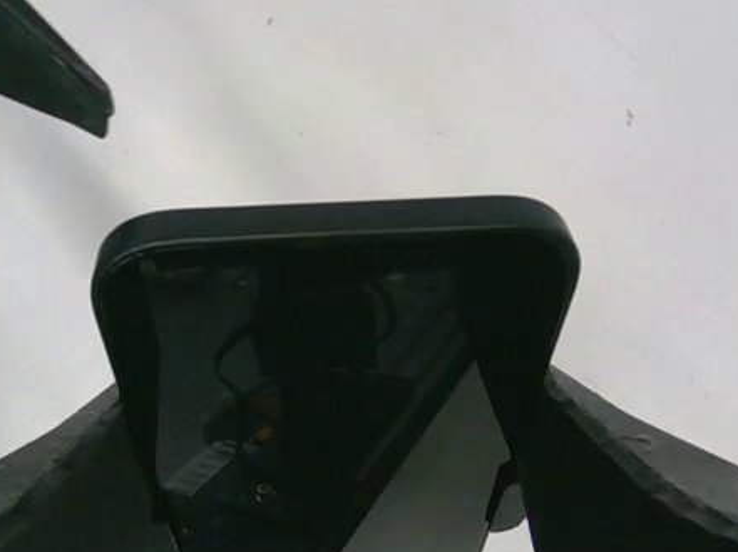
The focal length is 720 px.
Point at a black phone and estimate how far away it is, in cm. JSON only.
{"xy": [330, 333], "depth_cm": 10.7}
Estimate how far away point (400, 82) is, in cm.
45.2
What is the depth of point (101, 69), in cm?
45.4
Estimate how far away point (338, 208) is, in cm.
10.2
